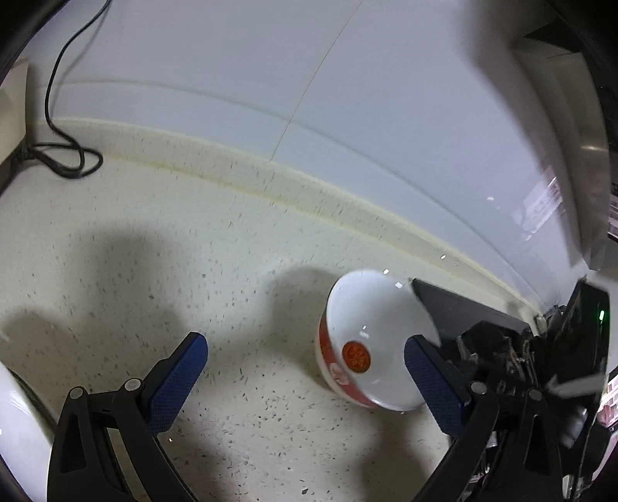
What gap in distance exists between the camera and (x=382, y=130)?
0.749ft

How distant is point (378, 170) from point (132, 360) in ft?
1.01

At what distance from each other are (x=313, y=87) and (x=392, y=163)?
13.2 cm

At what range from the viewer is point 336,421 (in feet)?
0.49

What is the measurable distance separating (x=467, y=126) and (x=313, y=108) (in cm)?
19.6

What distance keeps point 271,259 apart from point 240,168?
0.378ft

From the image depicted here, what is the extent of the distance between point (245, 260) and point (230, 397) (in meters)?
0.12

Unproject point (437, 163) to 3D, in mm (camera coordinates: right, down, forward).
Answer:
(171, -131, 255)

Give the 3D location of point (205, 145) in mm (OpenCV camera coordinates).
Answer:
(-112, -133, 225)

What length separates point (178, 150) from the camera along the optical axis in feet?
0.73

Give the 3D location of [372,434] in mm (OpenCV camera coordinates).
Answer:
(54, 138, 152)

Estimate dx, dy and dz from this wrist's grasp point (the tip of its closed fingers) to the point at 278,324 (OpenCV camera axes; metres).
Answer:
(-0.021, 0.013, 0.052)

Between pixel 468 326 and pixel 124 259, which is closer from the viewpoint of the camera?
pixel 124 259

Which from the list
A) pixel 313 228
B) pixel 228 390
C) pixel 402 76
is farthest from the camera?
pixel 313 228

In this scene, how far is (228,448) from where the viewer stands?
0.354 feet

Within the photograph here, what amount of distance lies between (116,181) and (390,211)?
34.8 centimetres

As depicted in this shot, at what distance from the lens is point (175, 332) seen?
0.14m

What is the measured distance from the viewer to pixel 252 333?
0.17m

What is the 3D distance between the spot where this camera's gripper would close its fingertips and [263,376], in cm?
5.6

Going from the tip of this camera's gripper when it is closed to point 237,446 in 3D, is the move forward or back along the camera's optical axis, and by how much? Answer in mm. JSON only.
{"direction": "back", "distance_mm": 19}

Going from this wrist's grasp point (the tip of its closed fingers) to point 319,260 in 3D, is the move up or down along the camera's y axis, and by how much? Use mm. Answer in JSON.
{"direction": "up", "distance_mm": 38}

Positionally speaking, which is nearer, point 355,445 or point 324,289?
point 355,445

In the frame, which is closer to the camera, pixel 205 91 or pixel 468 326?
pixel 205 91

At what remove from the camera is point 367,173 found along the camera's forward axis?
0.27 meters

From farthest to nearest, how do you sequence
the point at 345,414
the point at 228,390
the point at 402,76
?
1. the point at 402,76
2. the point at 345,414
3. the point at 228,390

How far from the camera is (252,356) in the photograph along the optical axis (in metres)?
0.16

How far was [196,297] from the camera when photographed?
0.16m
